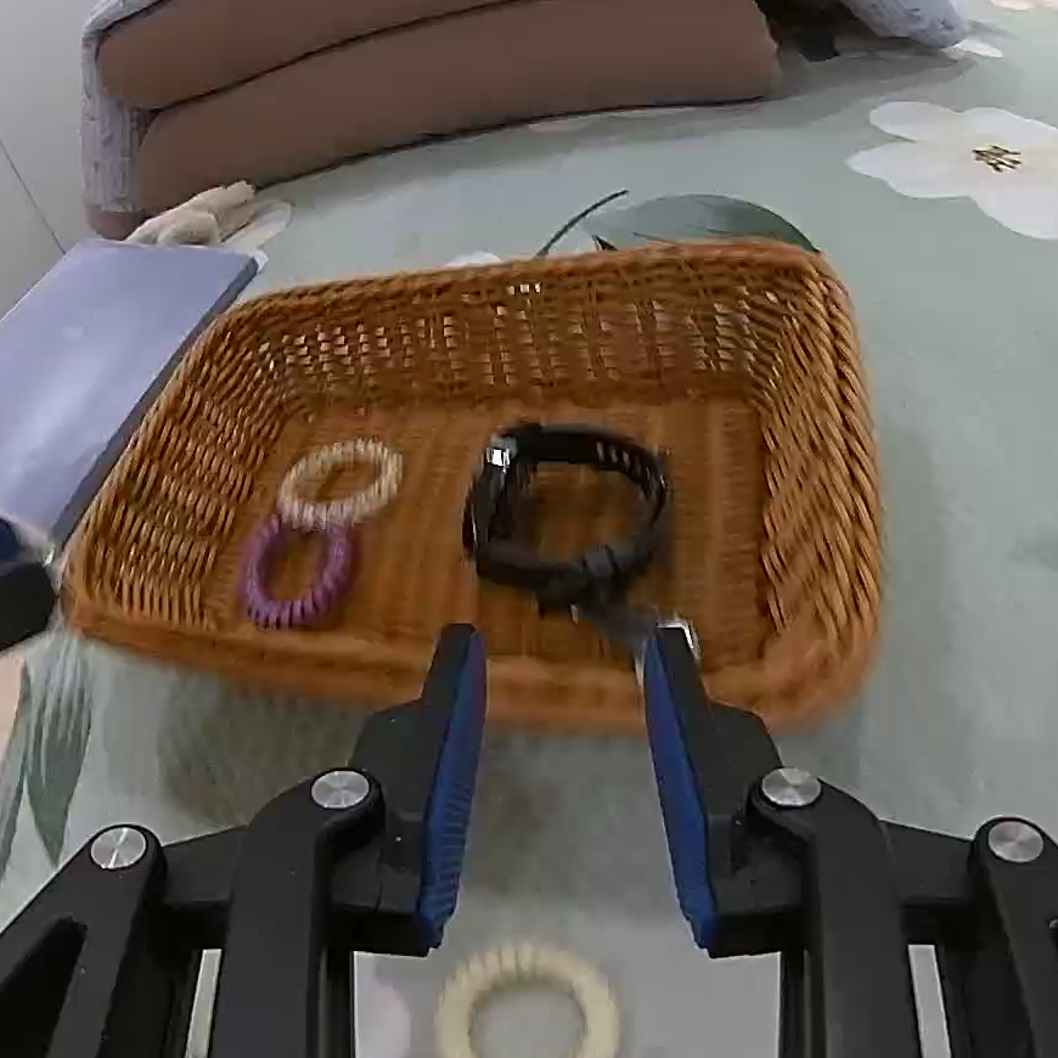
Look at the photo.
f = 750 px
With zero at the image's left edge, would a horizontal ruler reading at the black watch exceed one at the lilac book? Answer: yes
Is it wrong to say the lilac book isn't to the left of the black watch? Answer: yes
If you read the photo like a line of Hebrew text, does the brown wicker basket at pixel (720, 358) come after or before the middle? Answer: before
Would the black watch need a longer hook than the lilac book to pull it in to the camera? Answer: no
